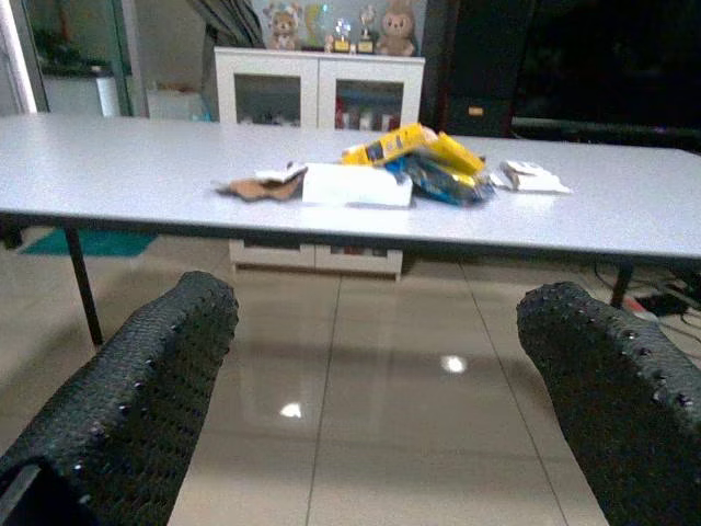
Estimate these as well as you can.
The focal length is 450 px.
The distance between the camera and the spot at (301, 407) comes out to 45.8 in.
From where the picture was taken, the spot at (257, 223) is about 19.7 in away.
As far as I can tell, the spot at (171, 376) is 2.7 in from the camera.
Of the spot at (463, 161) and the spot at (415, 25), the more remote from the camera is the spot at (415, 25).
The spot at (127, 350) sits 2.6 in from the camera.
